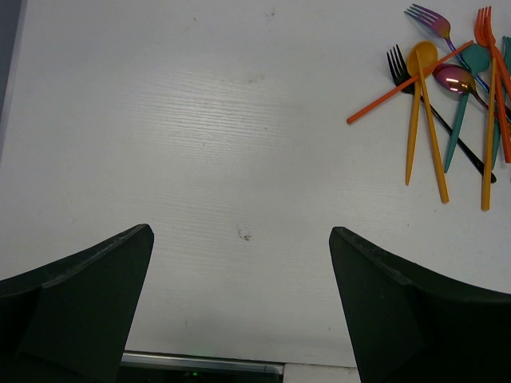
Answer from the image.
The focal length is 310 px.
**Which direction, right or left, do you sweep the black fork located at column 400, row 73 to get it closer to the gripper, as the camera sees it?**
Left

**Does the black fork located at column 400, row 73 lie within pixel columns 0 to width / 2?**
No

